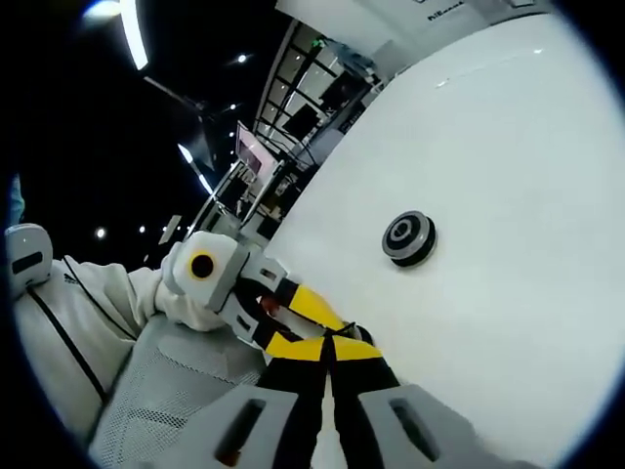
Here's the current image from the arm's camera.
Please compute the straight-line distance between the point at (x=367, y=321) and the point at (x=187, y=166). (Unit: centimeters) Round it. Roughly 472cm
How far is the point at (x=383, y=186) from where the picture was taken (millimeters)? Roughly 254mm
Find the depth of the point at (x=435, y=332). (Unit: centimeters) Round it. Roughly 10cm
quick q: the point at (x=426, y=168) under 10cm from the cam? No
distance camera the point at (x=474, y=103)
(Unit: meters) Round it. Roughly 0.17m
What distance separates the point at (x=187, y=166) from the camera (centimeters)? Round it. Roughly 352cm
